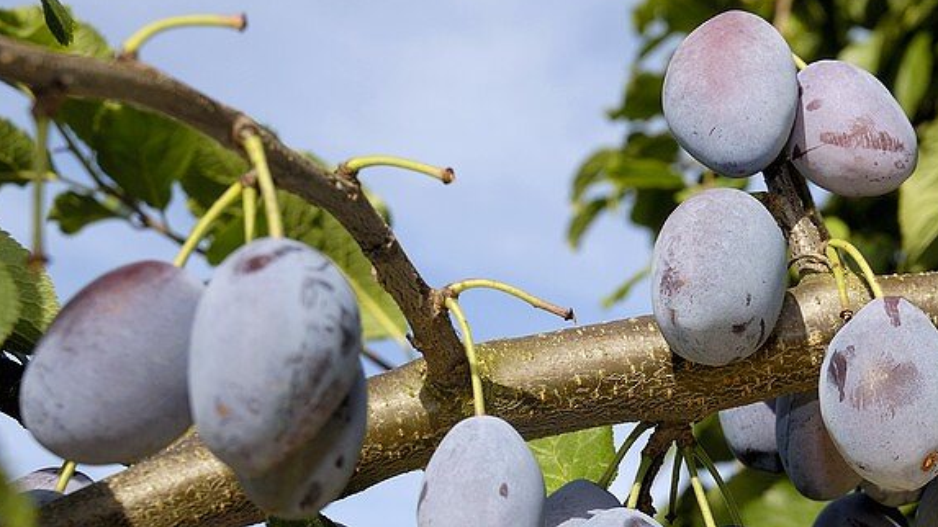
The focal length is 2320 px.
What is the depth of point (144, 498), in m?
0.49
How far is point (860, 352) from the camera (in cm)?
49.6
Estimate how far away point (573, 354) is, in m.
0.52
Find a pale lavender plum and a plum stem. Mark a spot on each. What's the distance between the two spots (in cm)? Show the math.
Pale lavender plum: pixel (270, 351), depth: about 41.0 cm
Plum stem: pixel (177, 27), depth: about 43.0 cm
Difference across the image: about 6.5 cm
Depth difference = 43.0 - 41.0 = 2.0 cm
Distance = sqrt(difference across the image^2 + depth difference^2) = sqrt(6.5^2 + 2.0^2) = 6.8 cm
